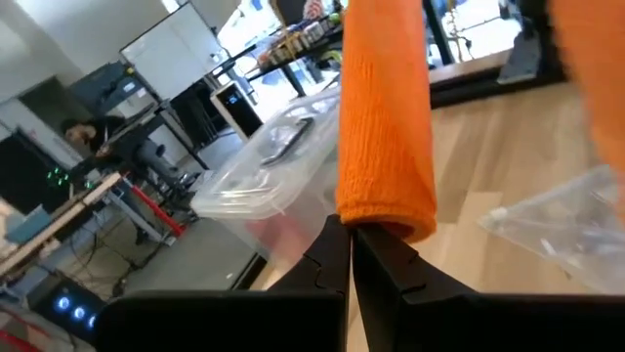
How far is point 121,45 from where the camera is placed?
4.23 metres

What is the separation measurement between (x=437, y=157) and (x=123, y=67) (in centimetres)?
335.8

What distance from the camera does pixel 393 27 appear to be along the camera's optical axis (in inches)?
5.04

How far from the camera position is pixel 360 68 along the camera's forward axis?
0.12m

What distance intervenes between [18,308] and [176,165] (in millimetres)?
2132

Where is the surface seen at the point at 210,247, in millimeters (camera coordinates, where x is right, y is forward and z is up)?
(-887, 2665, -580)

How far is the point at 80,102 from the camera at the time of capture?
2.93 meters

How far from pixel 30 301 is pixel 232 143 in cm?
258.3

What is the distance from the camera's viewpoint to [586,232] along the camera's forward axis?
0.29 m

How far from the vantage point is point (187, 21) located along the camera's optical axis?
443.9 centimetres

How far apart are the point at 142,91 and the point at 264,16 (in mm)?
1914

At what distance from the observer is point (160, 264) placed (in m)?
2.97

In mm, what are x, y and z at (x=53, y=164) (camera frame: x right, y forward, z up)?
(-2721, 3241, 150)

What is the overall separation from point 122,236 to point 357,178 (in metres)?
4.18

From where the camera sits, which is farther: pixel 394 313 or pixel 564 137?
pixel 564 137

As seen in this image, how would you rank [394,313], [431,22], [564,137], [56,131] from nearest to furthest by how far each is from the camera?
[394,313]
[564,137]
[431,22]
[56,131]

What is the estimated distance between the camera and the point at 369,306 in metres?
0.08

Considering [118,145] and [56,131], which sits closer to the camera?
[118,145]

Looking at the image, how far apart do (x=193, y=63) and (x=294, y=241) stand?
485.3 centimetres

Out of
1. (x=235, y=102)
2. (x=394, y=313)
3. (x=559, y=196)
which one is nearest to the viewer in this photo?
(x=394, y=313)

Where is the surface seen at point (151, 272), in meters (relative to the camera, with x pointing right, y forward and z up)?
(-1.531, 2.937, -0.871)

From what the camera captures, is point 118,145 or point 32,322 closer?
point 32,322

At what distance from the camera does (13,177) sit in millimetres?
2931
